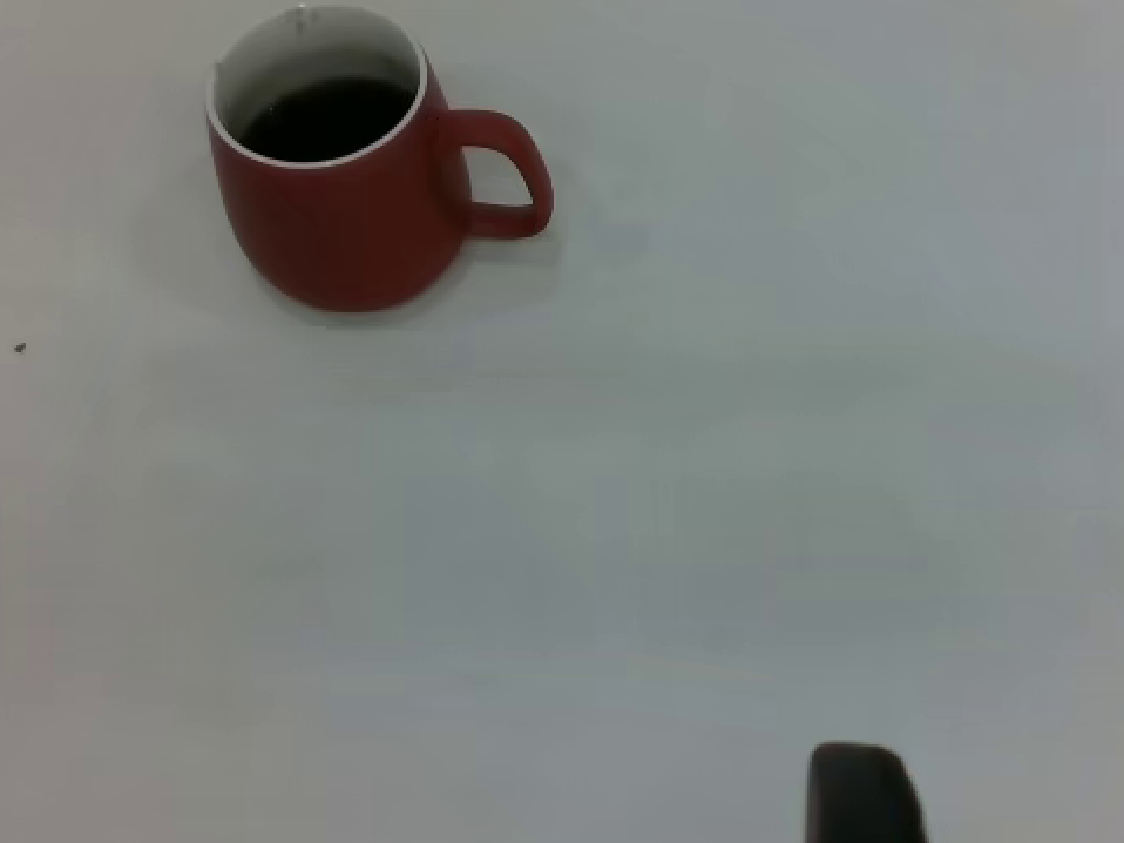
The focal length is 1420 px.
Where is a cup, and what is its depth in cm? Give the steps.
Location: (357, 228)
Edge pixels: (292, 10), (433, 283)
Size in pixels = sqrt((433 - 292)^2 + (283 - 10)^2) = 307 px
Actual size ≈ 11.5 cm
Depth = focal length * actual size / size in pixels = 1420 * 11.5 / 307 = 53.2 cm
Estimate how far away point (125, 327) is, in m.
0.569
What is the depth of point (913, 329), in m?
0.577
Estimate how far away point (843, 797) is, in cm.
11.3
